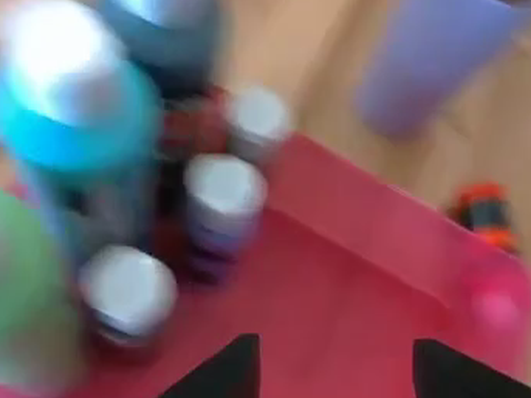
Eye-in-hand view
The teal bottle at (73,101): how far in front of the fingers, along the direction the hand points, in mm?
52 millimeters
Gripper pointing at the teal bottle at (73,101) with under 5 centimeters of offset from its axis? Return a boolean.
false
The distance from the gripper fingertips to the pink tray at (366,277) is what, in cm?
21.4 centimeters
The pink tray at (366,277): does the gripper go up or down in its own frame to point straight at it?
down
